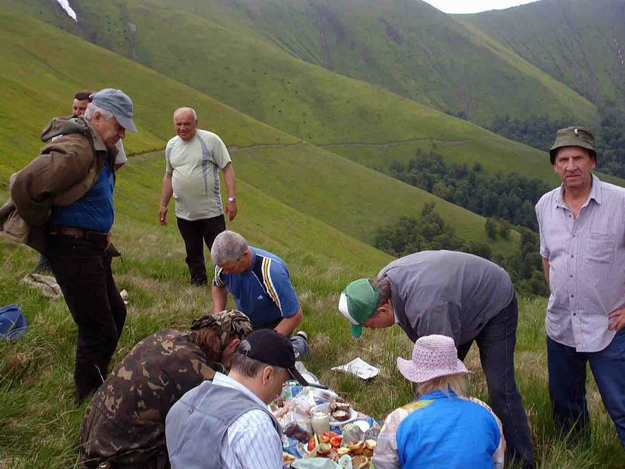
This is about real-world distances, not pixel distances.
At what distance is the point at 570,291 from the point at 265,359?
7.93ft

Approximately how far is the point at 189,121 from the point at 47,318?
10.8 feet

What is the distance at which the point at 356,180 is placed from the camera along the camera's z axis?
75079 millimetres

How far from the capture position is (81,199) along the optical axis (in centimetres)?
422

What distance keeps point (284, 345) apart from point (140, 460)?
54.5 inches

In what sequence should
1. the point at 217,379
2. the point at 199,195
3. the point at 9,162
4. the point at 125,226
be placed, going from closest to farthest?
1. the point at 217,379
2. the point at 199,195
3. the point at 125,226
4. the point at 9,162

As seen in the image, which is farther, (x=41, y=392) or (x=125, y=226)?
(x=125, y=226)

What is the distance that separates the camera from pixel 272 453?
2.64 meters

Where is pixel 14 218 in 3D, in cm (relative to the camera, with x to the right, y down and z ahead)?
(-224, -12, 407)

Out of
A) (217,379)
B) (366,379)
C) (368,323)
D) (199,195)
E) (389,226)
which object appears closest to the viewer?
(217,379)

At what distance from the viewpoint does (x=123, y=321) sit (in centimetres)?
513

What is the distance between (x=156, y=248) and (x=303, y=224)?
32.6 meters

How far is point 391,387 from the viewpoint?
5335 mm

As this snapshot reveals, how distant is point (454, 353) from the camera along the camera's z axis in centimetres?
305

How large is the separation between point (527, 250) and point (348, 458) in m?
79.7

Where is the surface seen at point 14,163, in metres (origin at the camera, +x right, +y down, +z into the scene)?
(-15.66, -3.73, 28.46)

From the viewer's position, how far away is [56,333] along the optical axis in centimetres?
534

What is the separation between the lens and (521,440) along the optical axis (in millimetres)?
3896

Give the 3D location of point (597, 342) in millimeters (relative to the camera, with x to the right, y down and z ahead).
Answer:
(2051, 777, 3860)

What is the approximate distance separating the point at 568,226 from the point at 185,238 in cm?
546

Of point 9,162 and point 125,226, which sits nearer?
point 125,226

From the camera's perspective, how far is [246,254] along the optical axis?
532 centimetres

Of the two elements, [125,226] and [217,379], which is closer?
[217,379]
